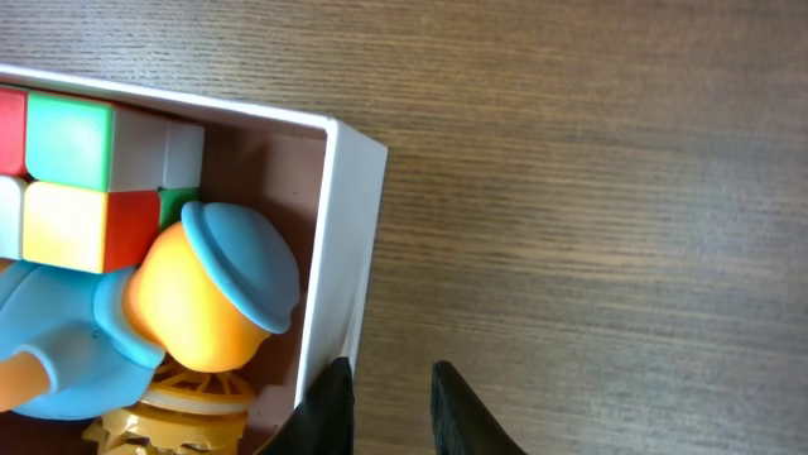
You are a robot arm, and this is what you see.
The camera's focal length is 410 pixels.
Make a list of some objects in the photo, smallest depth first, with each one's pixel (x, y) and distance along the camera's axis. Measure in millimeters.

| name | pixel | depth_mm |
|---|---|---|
| colorful cube puzzle | [90, 144] | 115 |
| colorful cube puzzle | [82, 229] | 118 |
| yellow plastic toy | [216, 283] | 120 |
| yellow plastic toy | [183, 411] | 139 |

